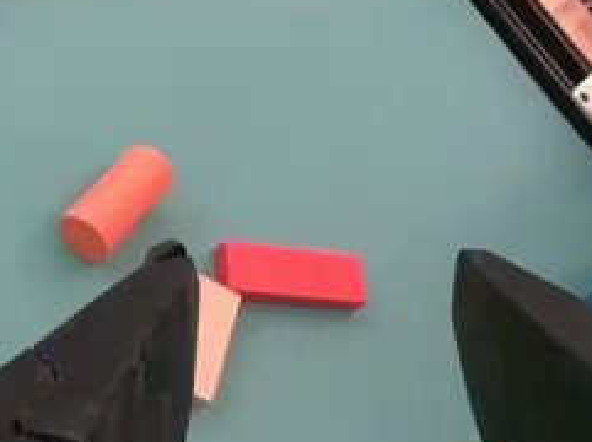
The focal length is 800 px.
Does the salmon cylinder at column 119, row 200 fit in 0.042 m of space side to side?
Yes
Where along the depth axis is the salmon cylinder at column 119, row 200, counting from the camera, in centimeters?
Approximately 39.3 cm
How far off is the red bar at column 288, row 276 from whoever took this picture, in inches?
Approximately 17.1 in
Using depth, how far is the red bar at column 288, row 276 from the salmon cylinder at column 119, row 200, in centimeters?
Approximately 10.5 cm
